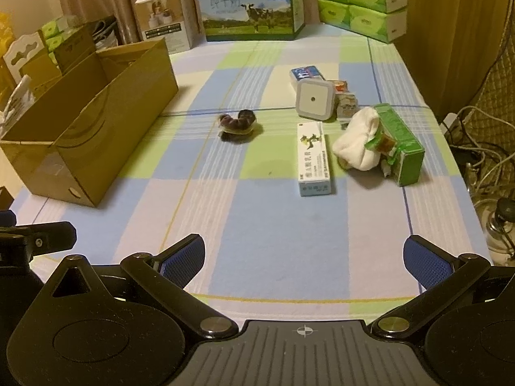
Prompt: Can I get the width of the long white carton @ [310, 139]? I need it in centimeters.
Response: 3.9 centimeters

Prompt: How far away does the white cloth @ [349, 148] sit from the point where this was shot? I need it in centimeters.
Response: 38.3 centimeters

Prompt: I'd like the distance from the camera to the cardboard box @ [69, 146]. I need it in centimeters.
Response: 32.8 centimeters

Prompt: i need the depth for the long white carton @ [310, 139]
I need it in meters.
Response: 0.435 meters

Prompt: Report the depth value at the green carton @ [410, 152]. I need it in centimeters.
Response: 35.5 centimeters

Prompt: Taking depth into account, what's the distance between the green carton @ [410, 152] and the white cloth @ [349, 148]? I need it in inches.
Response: 3.0 inches

